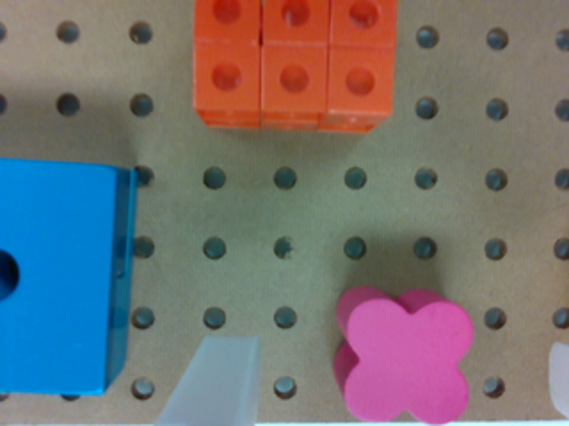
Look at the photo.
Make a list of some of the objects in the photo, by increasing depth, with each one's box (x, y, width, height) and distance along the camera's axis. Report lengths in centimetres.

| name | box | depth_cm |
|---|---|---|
| orange cube block | [263, 0, 68, 46] | 15.6 |
| orange cube block | [194, 0, 67, 44] | 15.9 |
| orange cube block | [329, 0, 69, 48] | 15.9 |
| orange cube block | [261, 46, 66, 84] | 16.0 |
| orange cube block | [194, 43, 67, 85] | 16.0 |
| orange cube block | [318, 48, 77, 83] | 16.1 |
| blue block | [0, 160, 137, 236] | 16.4 |
| pink flower-shaped block | [334, 288, 139, 136] | 17.2 |

